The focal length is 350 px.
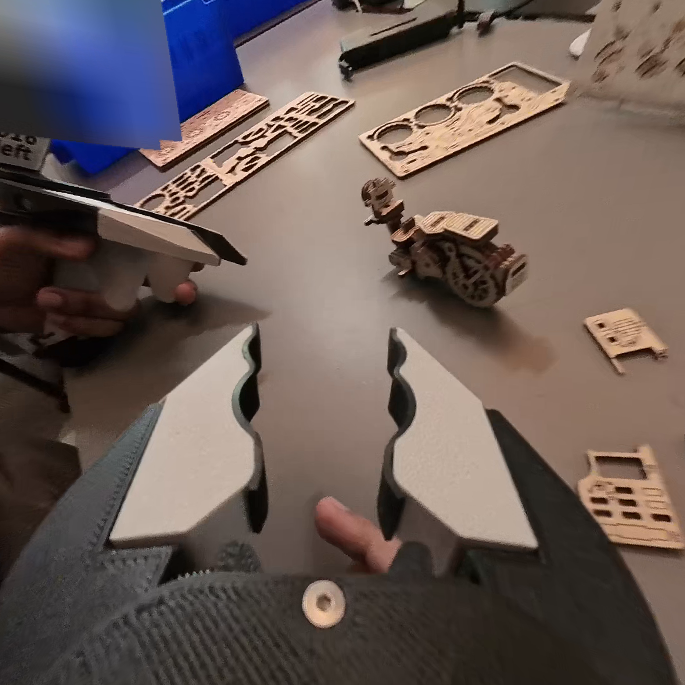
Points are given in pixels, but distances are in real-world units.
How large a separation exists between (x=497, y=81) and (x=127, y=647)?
0.46 meters

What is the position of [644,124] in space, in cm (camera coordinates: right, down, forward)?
(21.3, -15.3, 26.9)

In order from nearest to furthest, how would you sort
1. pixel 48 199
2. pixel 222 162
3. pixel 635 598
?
pixel 635 598 → pixel 48 199 → pixel 222 162

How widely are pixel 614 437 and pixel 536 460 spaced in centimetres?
10.7

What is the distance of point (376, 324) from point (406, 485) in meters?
0.15

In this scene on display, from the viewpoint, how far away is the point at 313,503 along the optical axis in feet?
0.54

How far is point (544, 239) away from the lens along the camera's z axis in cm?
22.7

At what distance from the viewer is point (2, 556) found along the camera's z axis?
0.16 m

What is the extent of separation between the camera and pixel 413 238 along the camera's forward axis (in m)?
0.21

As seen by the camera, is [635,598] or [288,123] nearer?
[635,598]

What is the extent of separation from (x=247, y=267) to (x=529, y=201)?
208 millimetres

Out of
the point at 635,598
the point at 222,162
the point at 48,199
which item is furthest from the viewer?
the point at 222,162

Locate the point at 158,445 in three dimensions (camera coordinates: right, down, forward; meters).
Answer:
(-0.041, 0.023, 0.076)

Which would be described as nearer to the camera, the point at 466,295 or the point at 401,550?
the point at 401,550

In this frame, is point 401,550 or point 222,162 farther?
point 222,162

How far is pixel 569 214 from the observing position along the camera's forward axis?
23.5 cm

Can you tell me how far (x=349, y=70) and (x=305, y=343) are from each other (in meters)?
0.39

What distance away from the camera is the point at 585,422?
160 millimetres

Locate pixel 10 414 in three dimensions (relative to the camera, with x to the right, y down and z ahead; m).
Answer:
(-1.193, 0.258, 1.205)

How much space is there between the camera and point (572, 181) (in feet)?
0.83

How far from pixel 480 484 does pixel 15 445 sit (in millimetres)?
276

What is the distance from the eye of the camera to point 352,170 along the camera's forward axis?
328 mm

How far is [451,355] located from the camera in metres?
0.20
